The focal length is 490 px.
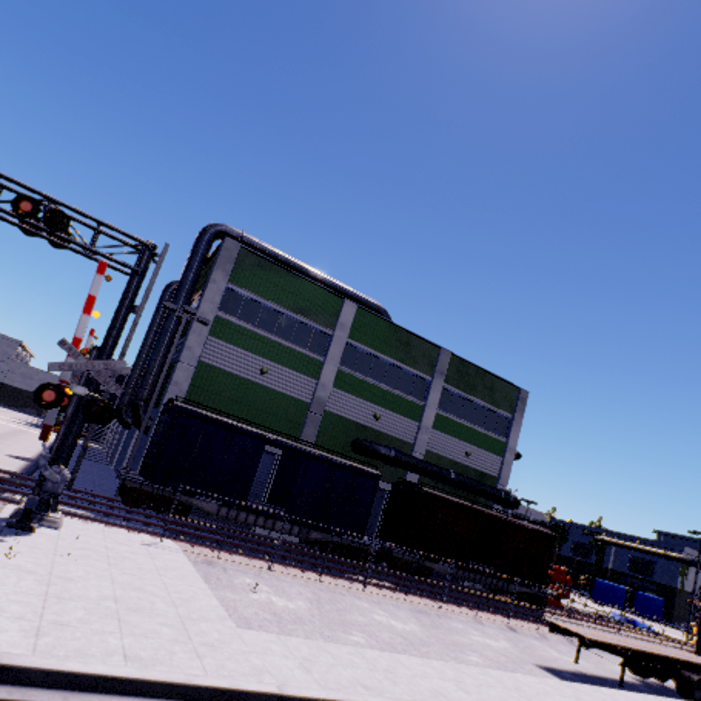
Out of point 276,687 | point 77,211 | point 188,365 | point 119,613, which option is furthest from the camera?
point 188,365

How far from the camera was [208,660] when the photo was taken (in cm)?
782

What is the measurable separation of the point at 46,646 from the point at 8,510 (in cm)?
906

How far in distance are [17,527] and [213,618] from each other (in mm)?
6160

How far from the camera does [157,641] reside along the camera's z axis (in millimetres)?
7929

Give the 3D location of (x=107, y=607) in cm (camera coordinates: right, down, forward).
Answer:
(-458, 487, 874)

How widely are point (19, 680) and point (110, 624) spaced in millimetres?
2239

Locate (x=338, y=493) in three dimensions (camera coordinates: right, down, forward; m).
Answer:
(-0.62, 7.25, 24.03)

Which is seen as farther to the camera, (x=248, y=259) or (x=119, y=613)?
(x=248, y=259)

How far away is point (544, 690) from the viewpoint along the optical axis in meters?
12.4

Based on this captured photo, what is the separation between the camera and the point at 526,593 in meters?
29.5

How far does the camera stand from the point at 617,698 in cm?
1403

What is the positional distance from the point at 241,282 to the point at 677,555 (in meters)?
72.8

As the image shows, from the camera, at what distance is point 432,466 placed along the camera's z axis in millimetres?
31367

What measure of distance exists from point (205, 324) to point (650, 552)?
244ft

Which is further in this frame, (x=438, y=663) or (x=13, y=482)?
(x=13, y=482)

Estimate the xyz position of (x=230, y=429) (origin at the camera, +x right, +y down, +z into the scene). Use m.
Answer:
(-5.44, 3.64, 21.87)

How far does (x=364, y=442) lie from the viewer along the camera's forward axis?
98.5 feet

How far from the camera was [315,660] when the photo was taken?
9.40 m

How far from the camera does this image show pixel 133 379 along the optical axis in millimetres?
38032

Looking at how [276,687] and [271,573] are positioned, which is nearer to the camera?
[276,687]

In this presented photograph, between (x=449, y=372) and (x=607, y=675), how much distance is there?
64.7ft

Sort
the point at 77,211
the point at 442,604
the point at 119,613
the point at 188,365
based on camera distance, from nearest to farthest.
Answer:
1. the point at 119,613
2. the point at 77,211
3. the point at 442,604
4. the point at 188,365
